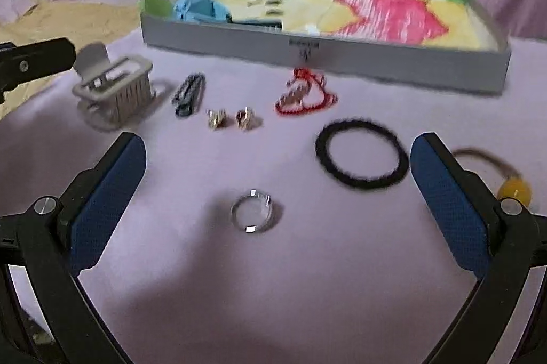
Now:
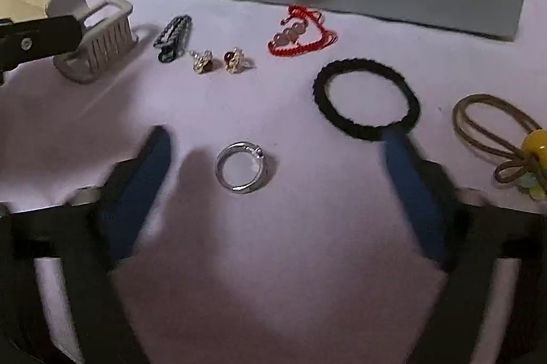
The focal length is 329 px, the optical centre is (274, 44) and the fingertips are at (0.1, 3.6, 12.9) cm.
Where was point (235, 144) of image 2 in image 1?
[247, 193]
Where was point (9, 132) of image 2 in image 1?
[35, 170]
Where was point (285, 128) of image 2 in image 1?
[291, 179]
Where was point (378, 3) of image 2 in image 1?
[375, 66]
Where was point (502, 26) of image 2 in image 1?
[490, 83]
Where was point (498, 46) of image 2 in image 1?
[486, 102]
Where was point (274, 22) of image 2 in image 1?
[280, 83]
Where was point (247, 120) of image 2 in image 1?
[257, 171]
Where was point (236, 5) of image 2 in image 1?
[246, 66]
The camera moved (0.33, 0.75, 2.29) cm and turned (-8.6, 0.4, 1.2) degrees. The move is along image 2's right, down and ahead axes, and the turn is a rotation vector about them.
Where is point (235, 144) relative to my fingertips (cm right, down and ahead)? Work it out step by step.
Match in image 1: (247, 193)
Lens distortion: too large to triangulate
Depth ≈ 13.3 cm
Right of the camera ≈ -1.7 cm
Down from the camera ≈ 4.2 cm
Offset = (right, down, depth) - fingertips = (-1.7, 4.2, 13.3) - (0.1, 3.6, 12.9) = (-1.8, 0.6, 0.4) cm
If I closed now, would that point be between the fingertips? yes
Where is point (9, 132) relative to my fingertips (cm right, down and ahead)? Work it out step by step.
Match in image 1: (35, 170)
Lens distortion: too large to triangulate
Depth ≈ 13.6 cm
Right of the camera ≈ -15.0 cm
Down from the camera ≈ 5.0 cm
Offset = (right, down, depth) - fingertips = (-15.0, 5.0, 13.6) - (0.1, 3.6, 12.9) = (-15.1, 1.4, 0.7) cm
If I closed now, would that point be between the fingertips? no
